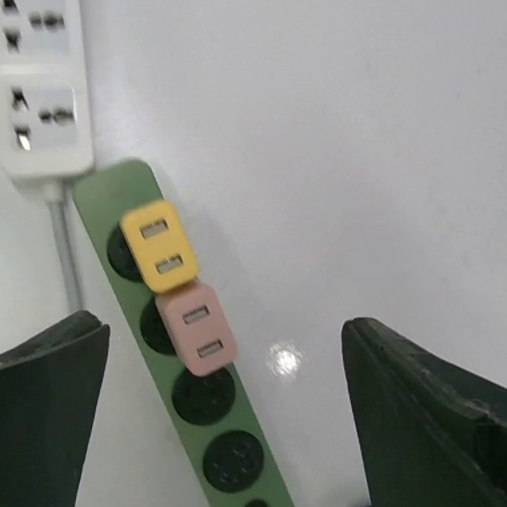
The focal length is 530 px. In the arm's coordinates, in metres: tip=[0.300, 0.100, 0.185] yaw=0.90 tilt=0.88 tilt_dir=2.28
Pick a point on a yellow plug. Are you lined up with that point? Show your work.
Yellow plug: at (159, 244)
Spot straight below the gripper: (180, 296)
Offset right in the image ~ -0.010 m
Offset up in the image ~ 0.024 m
Image right, in the arm's axes = (cos(yaw), sin(yaw)) = (cos(0.90), sin(0.90)) = (0.622, 0.783)
Image up, in the arm's axes = (-sin(yaw), cos(yaw)) = (-0.783, 0.622)
Move = offset right * image right + offset up * image up = -0.010 * (0.622, 0.783) + 0.024 * (-0.783, 0.622) = (-0.025, 0.007) m
New position = tip + move = (0.300, 0.100) + (-0.025, 0.007) = (0.275, 0.107) m
Length of the move = sqrt((-0.025)**2 + 0.007**2) = 0.026 m
Lined up (within 0.02 m)? 0.026 >= 0.02, so no
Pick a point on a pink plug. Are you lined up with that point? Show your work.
Pink plug: at (198, 330)
Spot straight below the gripper: (180, 296)
Offset right in the image ~ 0.008 m
Offset up in the image ~ -0.017 m
Image right, in the arm's axes = (cos(yaw), sin(yaw)) = (cos(0.90), sin(0.90)) = (0.622, 0.783)
Image up, in the arm's axes = (-sin(yaw), cos(yaw)) = (-0.783, 0.622)
Move = offset right * image right + offset up * image up = 0.008 * (0.622, 0.783) + (-0.017) * (-0.783, 0.622) = (0.018, -0.004) m
New position = tip + move = (0.300, 0.100) + (0.018, -0.004) = (0.318, 0.096) m
Length of the move = sqrt(0.018**2 + (-0.004)**2) = 0.018 m
Lined up (within 0.02 m)? 0.018 < 0.02, so yes
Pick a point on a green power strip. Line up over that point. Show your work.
Green power strip: at (226, 467)
Spot straight below the gripper: (180, 296)
Offset right in the image ~ 0.032 m
Offset up in the image ~ -0.103 m
Image right, in the arm's axes = (cos(yaw), sin(yaw)) = (cos(0.90), sin(0.90)) = (0.622, 0.783)
Image up, in the arm's axes = (-sin(yaw), cos(yaw)) = (-0.783, 0.622)
Move = offset right * image right + offset up * image up = 0.032 * (0.622, 0.783) + (-0.103) * (-0.783, 0.622) = (0.101, -0.039) m
New position = tip + move = (0.300, 0.100) + (0.101, -0.039) = (0.401, 0.061) m
Length of the move = sqrt(0.101**2 + (-0.039)**2) = 0.108 m
Lined up to begin with (within 0.02 m)? 0.108 >= 0.02, so no
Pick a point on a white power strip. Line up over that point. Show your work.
White power strip: at (38, 63)
Spot straight below the gripper: (180, 296)
Offset right in the image ~ -0.069 m
Offset up in the image ~ 0.118 m
Image right, in the arm's axes = (cos(yaw), sin(yaw)) = (cos(0.90), sin(0.90)) = (0.622, 0.783)
Image up, in the arm's axes = (-sin(yaw), cos(yaw)) = (-0.783, 0.622)
Move = offset right * image right + offset up * image up = -0.069 * (0.622, 0.783) + 0.118 * (-0.783, 0.622) = (-0.135, 0.019) m
New position = tip + move = (0.300, 0.100) + (-0.135, 0.019) = (0.165, 0.119) m
Length of the move = sqrt((-0.135)**2 + 0.019**2) = 0.136 m
Lined up to begin with (within 0.02 m)? 0.136 >= 0.02, so no
